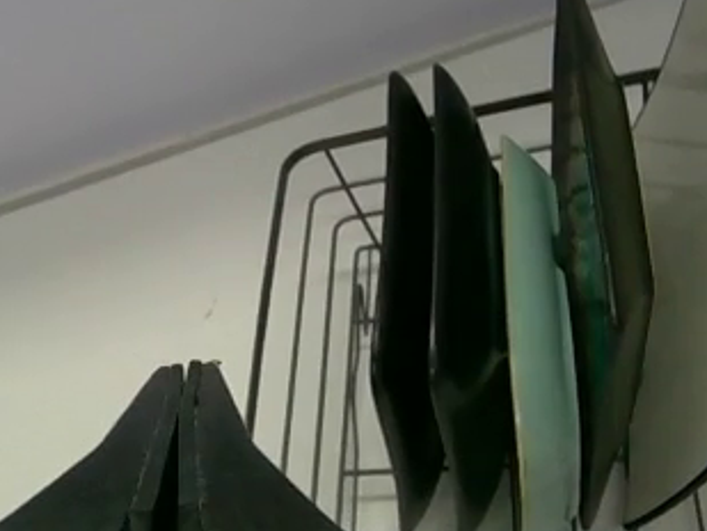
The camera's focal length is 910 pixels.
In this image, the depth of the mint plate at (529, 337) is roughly 378 mm.
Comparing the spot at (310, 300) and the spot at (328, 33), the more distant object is the spot at (328, 33).
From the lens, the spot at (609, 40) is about 710 mm away.
